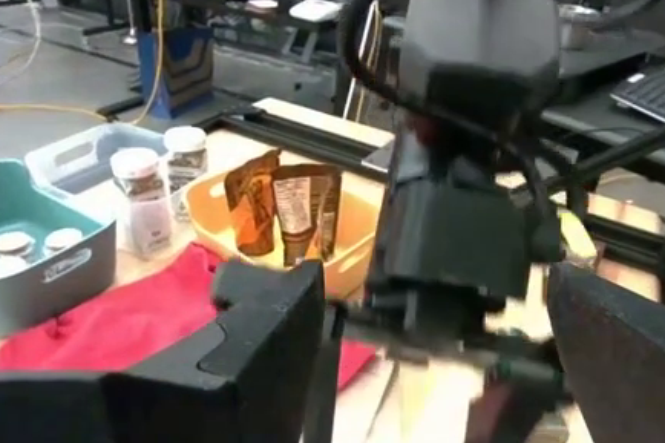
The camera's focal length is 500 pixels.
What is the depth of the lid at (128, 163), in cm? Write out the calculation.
Physical size ≈ 4.8 cm
Edge pixels: (111, 163), (158, 163)
Apparent size = 158 − 111 = 47 px
Depth = focal length × physical size / apparent size = 500 × 4.8 / 47 = 51.1 cm
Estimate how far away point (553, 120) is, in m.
0.940
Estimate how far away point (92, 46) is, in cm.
395.7
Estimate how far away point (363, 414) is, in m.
0.410
